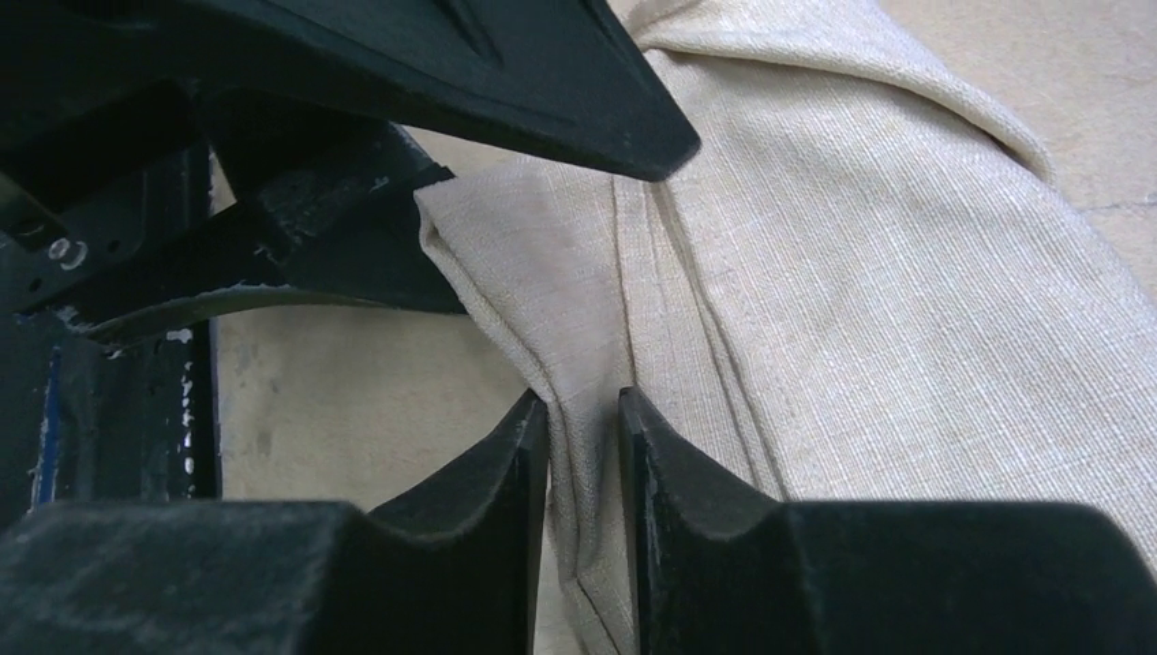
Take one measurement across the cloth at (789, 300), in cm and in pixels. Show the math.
Physical size ≈ 14.6 cm
Edges: (501, 348), (1108, 248)
Size in the image = sqrt((1108 - 501)^2 + (348 - 248)^2) = 615 px
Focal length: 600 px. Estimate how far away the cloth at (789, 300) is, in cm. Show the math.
Depth = focal length * physical size / size in the image = 600 * 14.6 / 615 = 14.2 cm
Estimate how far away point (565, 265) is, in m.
0.163
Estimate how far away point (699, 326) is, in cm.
16.1
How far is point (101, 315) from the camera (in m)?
0.143
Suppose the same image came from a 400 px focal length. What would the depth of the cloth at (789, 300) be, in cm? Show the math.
Depth = focal length * physical size / size in the image = 400 * 14.6 / 615 = 9.5 cm
